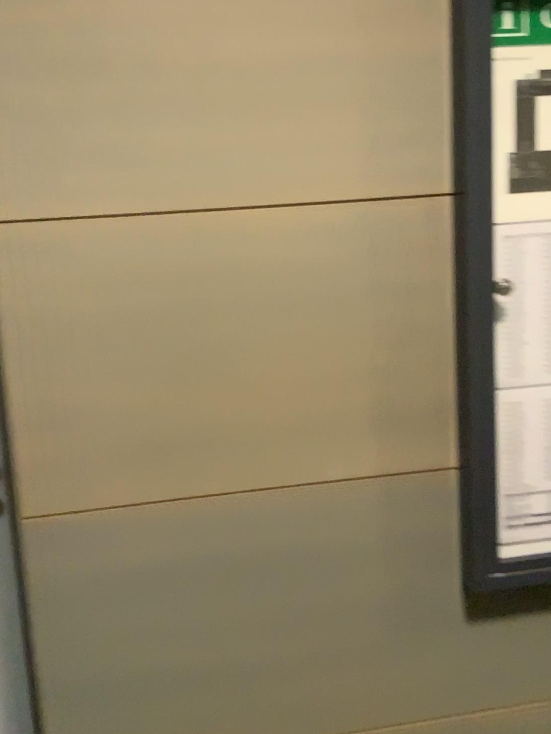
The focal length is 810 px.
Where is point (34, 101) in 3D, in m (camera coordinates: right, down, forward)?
(-0.38, -0.42, 1.27)

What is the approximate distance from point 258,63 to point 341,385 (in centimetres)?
57

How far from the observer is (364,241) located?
1415 mm

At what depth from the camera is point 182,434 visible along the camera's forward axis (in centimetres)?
143

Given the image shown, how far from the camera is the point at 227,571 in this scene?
1498 millimetres

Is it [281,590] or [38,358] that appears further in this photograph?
[281,590]

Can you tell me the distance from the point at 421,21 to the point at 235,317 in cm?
59

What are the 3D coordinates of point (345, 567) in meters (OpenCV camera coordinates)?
(0.13, 0.37, 1.54)

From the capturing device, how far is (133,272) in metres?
1.36

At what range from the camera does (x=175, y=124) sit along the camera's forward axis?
132cm

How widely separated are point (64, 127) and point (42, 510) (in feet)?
2.11

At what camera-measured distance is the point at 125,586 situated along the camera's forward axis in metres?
1.46

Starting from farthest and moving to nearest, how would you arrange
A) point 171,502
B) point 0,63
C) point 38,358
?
1. point 171,502
2. point 38,358
3. point 0,63

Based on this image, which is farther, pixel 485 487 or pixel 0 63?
pixel 485 487

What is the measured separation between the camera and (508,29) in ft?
4.51

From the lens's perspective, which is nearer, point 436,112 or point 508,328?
point 436,112

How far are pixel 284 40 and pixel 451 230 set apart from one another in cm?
43

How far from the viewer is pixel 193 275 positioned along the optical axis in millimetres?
1377

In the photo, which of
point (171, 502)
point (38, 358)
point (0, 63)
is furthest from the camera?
point (171, 502)

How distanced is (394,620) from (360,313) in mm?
594

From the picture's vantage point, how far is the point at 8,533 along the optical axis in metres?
1.92

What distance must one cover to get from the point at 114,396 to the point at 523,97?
2.90ft

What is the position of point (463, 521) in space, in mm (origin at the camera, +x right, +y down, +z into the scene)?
(344, 283, 1521)
